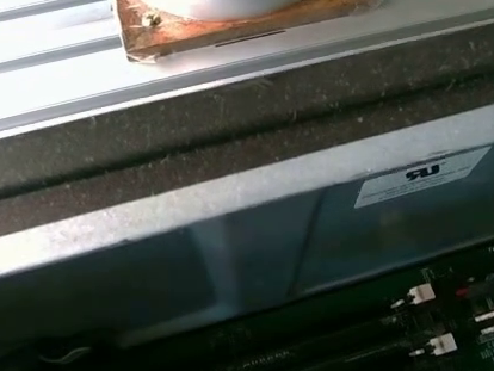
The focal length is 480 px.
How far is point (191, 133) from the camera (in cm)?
6.3
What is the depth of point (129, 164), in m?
0.06
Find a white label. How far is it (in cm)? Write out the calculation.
Pixel: (445, 169)
Opposite edges: (359, 194), (480, 160)
Span in pixels = √((480 − 359)² + (194 − 160)²) = 126 px
Physical span ≈ 3.0 cm
Depth = focal length × physical span / span in pixels = 480 × 3.0 / 126 = 11.4 cm
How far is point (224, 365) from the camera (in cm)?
19.3
